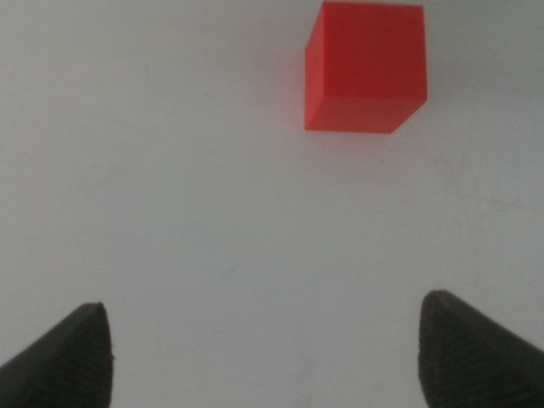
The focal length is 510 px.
(1) What's the vertical misalignment between the gripper heading and the red cube seen at (364,66), seen in the wrist cam, in inches? Tell me briefly.
Solution: Jog 1.7 inches up.
(2) At what distance from the camera does the red cube seen at (364,66) appear, in inches? Tell me briefly.
Solution: 9.3 inches, roughly.
(3) For the red cube seen at (364,66), what's the left/right correction for the gripper, in inches? Tell me briefly.
Solution: Probably 1.8 inches to the right.
